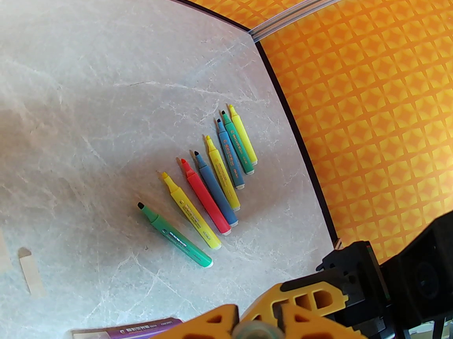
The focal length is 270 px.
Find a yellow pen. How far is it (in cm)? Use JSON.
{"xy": [177, 194], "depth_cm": 31.6}
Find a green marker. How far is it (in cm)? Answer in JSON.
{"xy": [237, 142], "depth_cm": 45.4}
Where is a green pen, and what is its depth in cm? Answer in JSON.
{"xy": [158, 222], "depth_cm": 27.9}
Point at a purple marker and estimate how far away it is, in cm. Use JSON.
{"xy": [118, 335], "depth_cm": 19.4}
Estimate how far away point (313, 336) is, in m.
0.067
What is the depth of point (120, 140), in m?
0.276
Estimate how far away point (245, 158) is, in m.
0.459
